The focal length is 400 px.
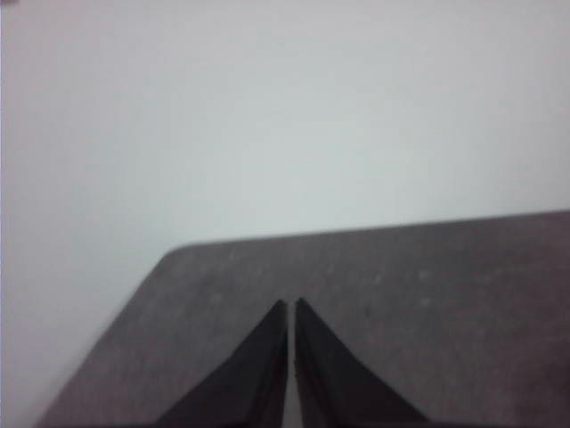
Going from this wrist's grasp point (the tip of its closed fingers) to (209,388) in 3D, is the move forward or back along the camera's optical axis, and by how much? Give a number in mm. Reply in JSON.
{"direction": "back", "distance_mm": 46}

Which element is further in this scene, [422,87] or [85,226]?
[85,226]

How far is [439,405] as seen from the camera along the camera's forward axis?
36.5 centimetres

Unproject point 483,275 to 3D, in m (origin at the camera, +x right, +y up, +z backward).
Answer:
(0.270, -0.086, -0.573)

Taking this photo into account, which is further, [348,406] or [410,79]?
[410,79]

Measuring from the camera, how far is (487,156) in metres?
0.724

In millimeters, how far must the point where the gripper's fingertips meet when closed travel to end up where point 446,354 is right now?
364

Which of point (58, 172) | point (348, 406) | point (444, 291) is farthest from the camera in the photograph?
point (58, 172)

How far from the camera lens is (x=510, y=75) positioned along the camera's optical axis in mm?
680

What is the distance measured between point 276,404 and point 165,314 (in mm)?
499

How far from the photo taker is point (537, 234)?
68.2cm

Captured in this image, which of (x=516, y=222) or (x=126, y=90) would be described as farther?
(x=516, y=222)

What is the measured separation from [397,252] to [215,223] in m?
0.335

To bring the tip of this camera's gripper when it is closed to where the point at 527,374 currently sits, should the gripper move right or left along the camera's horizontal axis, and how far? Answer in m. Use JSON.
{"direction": "right", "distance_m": 0.225}

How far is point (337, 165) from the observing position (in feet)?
2.380

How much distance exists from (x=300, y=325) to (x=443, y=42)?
26.96 inches

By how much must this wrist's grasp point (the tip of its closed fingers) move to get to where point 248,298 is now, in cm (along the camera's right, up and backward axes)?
(-6.3, -9.0, -45.4)

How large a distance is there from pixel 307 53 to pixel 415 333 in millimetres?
463

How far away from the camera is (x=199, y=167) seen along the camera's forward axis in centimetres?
72.3

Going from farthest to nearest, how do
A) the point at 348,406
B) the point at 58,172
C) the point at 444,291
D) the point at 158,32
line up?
the point at 58,172 > the point at 158,32 > the point at 444,291 > the point at 348,406

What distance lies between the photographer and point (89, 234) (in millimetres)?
756

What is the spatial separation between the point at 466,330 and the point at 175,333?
0.349 metres

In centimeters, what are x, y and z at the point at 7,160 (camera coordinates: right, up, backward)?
(-49.6, 9.4, -70.9)

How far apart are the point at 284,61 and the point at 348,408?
66.5 centimetres

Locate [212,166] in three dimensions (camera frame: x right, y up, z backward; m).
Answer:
(-0.142, 0.086, -0.723)

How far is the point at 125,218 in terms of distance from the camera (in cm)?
74.9

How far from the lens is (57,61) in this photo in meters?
0.661
